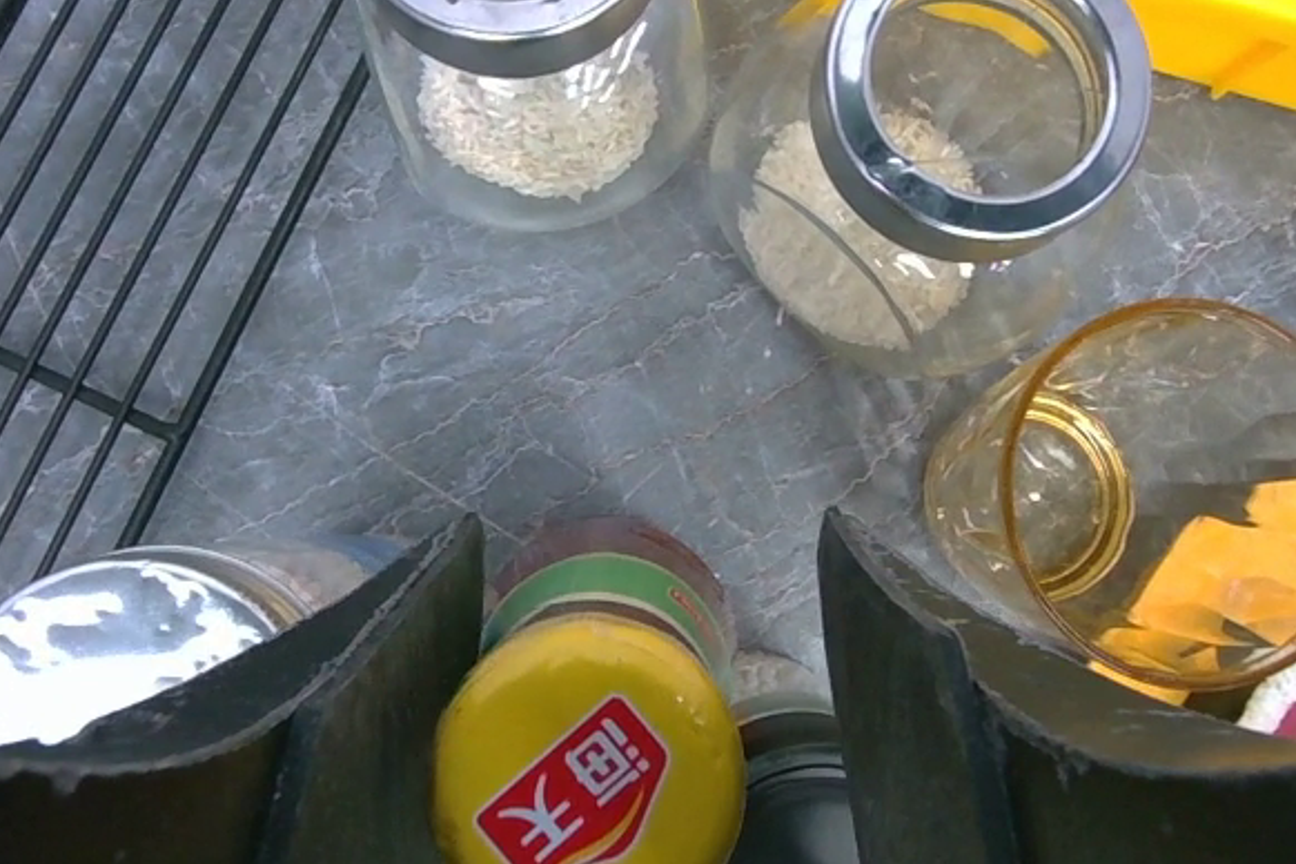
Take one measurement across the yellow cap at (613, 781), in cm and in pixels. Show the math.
Physical span ≈ 3.1 cm
Endpoints: (435, 781), (742, 781)
Apparent span = 742 - 435 = 307 px
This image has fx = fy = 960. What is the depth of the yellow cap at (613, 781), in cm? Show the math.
Distance from the camera = focal length × physical span / apparent span = 960 × 3.1 / 307 = 9.7 cm
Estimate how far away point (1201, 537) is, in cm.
25.6
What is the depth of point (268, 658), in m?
0.091
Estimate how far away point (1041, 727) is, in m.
0.072
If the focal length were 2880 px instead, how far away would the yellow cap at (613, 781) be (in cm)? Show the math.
Distance from the camera = focal length × physical span / apparent span = 2880 × 3.1 / 307 = 29.1 cm
